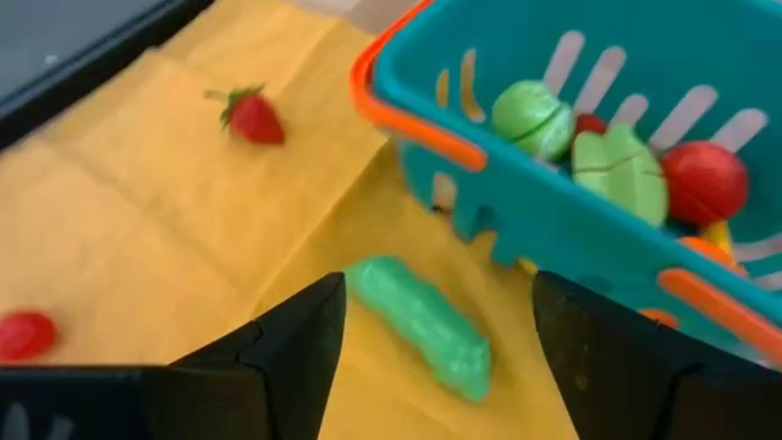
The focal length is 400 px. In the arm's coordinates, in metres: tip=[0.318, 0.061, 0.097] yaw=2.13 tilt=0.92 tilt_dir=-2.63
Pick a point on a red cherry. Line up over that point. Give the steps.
Red cherry: pixel (28, 330)
Where the gripper would land: (404, 374)
Offset right in the image ~ -0.183 m
Offset up in the image ~ 0.018 m
Image right, in the arm's axes = (cos(yaw), sin(yaw)) = (cos(2.13), sin(2.13)) = (-0.531, 0.848)
Image up, in the arm's axes = (-sin(yaw), cos(yaw)) = (-0.848, -0.531)
Move = offset right * image right + offset up * image up = -0.183 * (-0.531, 0.848) + 0.018 * (-0.848, -0.531) = (0.082, -0.165) m
Target = tip + move = (0.318, 0.061) + (0.082, -0.165) = (0.400, -0.104) m
Distance to move = sqrt(0.082**2 + (-0.165)**2) = 0.184 m
Lined up already (within 0.02 m)? 0.184 >= 0.02, so no
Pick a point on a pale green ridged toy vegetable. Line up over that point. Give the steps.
Pale green ridged toy vegetable: pixel (386, 286)
Where the gripper would land: (404, 374)
Offset right in the image ~ -0.010 m
Offset up in the image ~ 0.037 m
Image right, in the arm's axes = (cos(yaw), sin(yaw)) = (cos(2.13), sin(2.13)) = (-0.531, 0.848)
Image up, in the arm's axes = (-sin(yaw), cos(yaw)) = (-0.848, -0.531)
Move = offset right * image right + offset up * image up = -0.010 * (-0.531, 0.848) + 0.037 * (-0.848, -0.531) = (-0.026, -0.028) m
Target = tip + move = (0.318, 0.061) + (-0.026, -0.028) = (0.292, 0.033) m
Distance to move = sqrt((-0.026)**2 + (-0.028)**2) = 0.038 m
Lined up already (within 0.02 m)? 0.038 >= 0.02, so no
